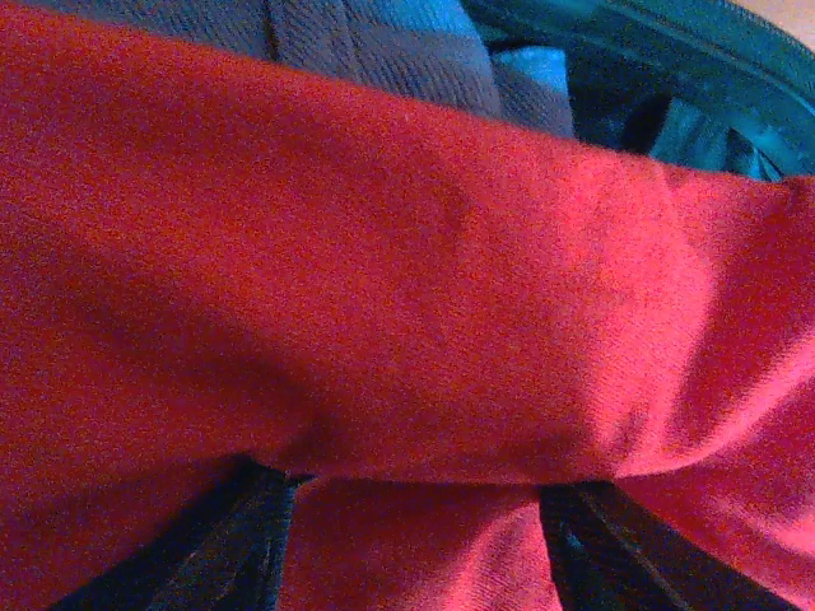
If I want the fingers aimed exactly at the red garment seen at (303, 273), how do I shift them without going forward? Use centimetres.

1.6 cm to the left and 4.5 cm up, then it's aligned.

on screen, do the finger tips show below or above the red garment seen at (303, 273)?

The finger tips appear below the red garment seen at (303, 273) in the picture.

